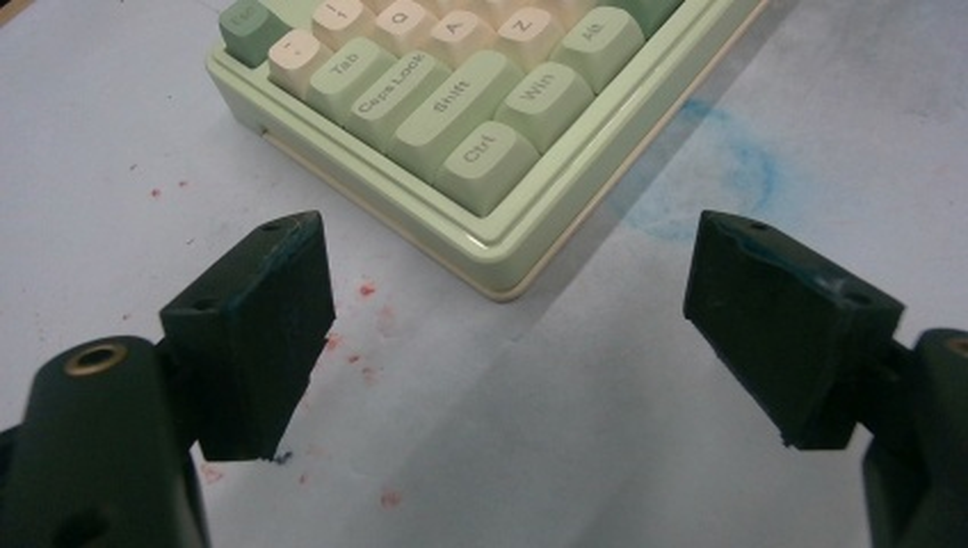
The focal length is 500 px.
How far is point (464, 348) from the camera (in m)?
0.131
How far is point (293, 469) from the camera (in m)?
0.127
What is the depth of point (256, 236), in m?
0.092
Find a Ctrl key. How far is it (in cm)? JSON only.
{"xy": [485, 156], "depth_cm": 12.1}
